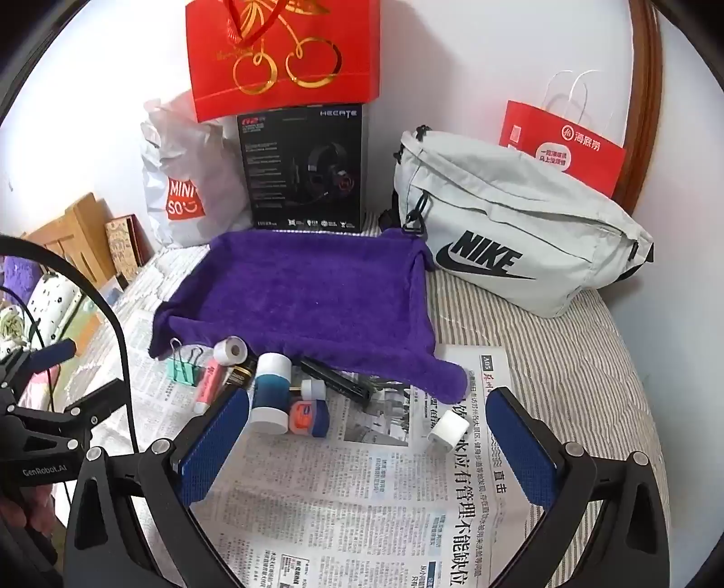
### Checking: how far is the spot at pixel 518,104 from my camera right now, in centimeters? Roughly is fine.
About 31 cm

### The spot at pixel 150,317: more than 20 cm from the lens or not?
Yes

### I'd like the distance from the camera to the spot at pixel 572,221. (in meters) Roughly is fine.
About 0.27 m

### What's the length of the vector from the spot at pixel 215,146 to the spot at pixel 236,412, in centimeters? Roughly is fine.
About 47 cm

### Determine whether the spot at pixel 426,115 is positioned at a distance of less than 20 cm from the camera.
No

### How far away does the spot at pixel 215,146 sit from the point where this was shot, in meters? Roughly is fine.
About 0.36 m

